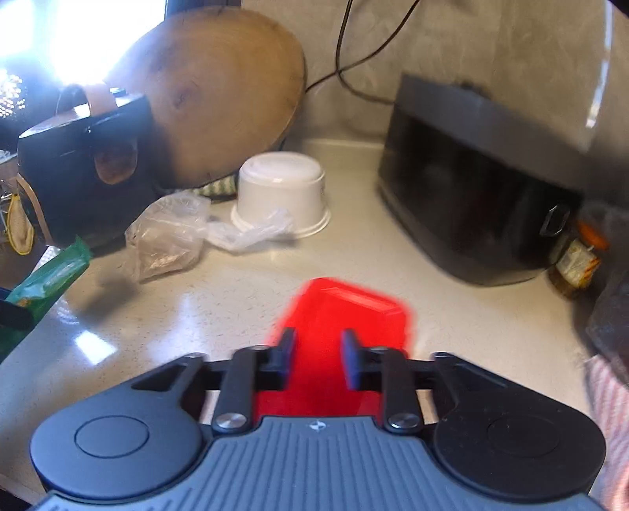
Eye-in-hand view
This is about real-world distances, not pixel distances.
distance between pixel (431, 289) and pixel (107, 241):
40 centimeters
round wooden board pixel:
(219, 90)
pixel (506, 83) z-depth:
46 centimeters
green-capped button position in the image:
can't see any green-capped button
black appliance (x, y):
(471, 184)
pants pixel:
can't see any pants
